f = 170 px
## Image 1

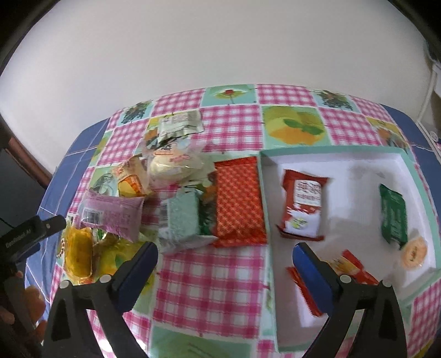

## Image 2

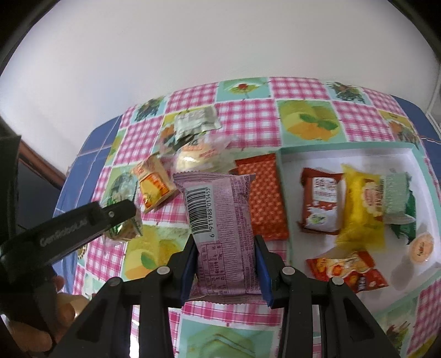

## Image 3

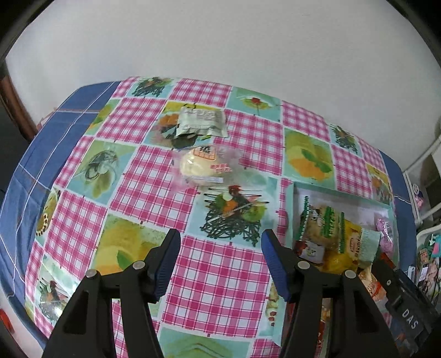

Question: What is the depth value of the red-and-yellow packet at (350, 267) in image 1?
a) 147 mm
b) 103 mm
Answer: b) 103 mm

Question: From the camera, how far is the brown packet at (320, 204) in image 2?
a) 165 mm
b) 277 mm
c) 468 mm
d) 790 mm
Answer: a) 165 mm

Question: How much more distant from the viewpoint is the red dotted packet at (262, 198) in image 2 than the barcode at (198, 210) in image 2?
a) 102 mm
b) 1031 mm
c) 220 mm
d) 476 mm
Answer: a) 102 mm

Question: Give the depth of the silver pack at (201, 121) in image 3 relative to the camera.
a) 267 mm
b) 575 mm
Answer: a) 267 mm

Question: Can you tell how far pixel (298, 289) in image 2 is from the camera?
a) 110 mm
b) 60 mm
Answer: b) 60 mm

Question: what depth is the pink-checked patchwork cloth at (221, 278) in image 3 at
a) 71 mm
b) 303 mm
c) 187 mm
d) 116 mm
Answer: c) 187 mm

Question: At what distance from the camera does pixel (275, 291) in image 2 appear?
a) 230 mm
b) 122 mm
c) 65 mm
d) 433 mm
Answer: c) 65 mm

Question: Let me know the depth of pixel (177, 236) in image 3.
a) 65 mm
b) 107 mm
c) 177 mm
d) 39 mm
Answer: b) 107 mm

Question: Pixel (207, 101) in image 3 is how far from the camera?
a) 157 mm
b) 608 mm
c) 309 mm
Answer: c) 309 mm

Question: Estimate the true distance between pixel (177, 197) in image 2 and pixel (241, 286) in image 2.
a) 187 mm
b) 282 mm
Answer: a) 187 mm

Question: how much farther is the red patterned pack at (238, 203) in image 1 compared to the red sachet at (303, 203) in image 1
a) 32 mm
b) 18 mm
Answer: a) 32 mm

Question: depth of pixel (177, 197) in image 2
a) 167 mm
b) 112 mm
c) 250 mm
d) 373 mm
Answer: c) 250 mm

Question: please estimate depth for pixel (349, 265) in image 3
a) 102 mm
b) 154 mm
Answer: b) 154 mm

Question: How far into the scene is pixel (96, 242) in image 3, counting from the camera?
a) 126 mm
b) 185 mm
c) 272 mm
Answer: b) 185 mm

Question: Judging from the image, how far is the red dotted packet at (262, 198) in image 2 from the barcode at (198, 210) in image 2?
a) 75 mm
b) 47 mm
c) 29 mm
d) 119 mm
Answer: d) 119 mm

